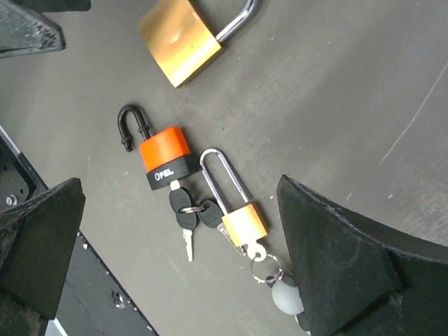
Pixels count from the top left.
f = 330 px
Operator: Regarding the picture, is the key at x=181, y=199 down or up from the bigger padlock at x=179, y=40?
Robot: Down.
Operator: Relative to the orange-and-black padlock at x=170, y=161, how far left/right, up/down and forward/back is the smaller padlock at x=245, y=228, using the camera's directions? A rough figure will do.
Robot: 6 cm right, then 5 cm down, then 1 cm back.
